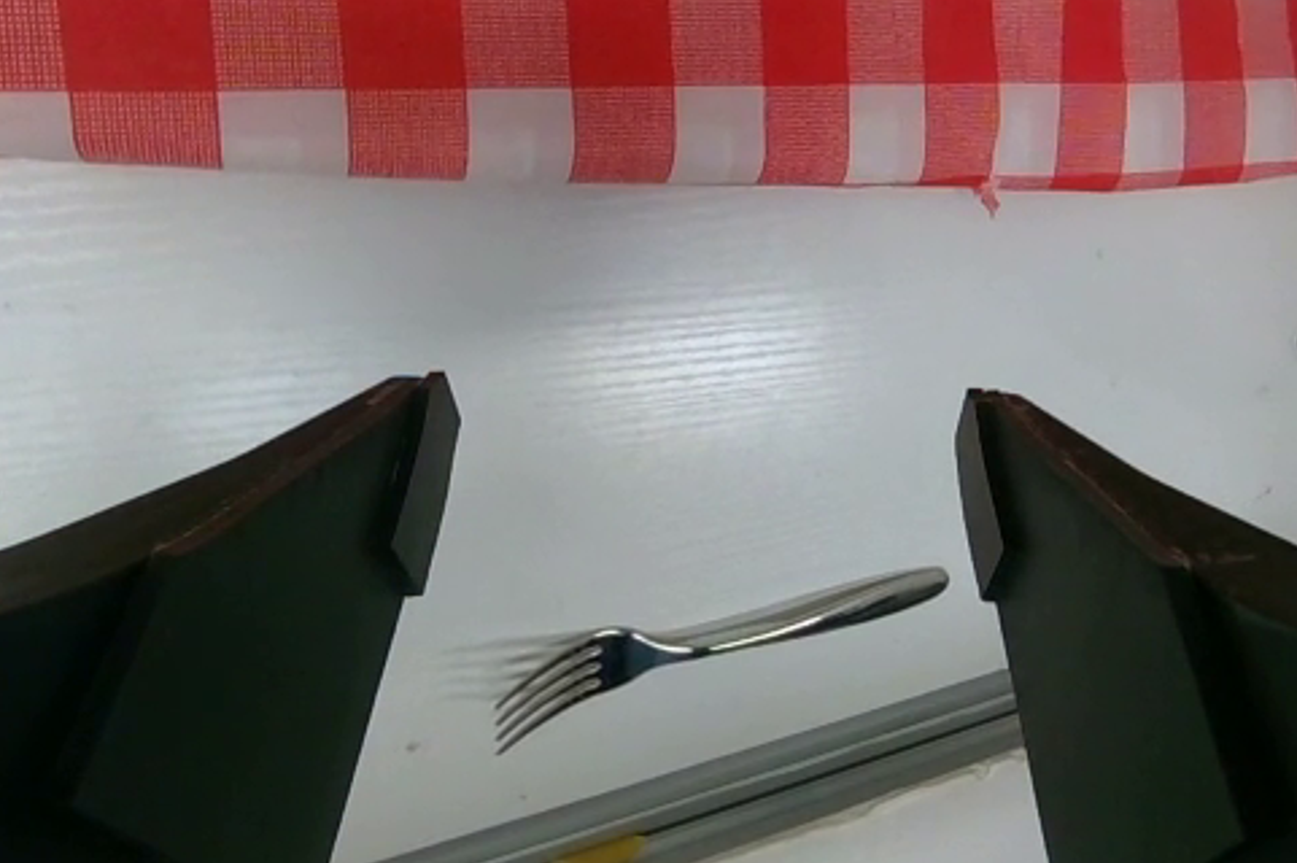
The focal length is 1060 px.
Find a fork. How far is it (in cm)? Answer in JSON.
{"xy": [613, 656], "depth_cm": 37.7}
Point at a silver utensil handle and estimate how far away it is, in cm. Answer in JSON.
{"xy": [893, 591], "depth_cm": 42.7}
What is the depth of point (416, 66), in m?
0.261
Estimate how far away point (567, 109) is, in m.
0.279
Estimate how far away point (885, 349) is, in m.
0.387
